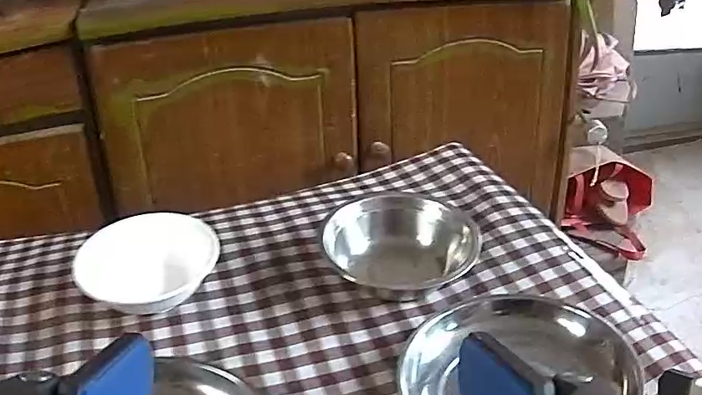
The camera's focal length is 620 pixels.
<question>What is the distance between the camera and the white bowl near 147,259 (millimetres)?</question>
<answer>674 millimetres.</answer>
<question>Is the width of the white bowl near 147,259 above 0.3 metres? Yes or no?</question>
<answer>No.</answer>
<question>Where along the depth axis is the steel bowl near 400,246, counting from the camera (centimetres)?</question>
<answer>69.0 centimetres.</answer>
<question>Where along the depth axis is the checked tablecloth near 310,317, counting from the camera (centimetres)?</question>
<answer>61.7 centimetres.</answer>
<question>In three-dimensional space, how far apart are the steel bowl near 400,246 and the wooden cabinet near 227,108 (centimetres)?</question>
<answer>34.5 centimetres.</answer>
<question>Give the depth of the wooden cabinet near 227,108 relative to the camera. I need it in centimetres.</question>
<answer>88.5 centimetres.</answer>
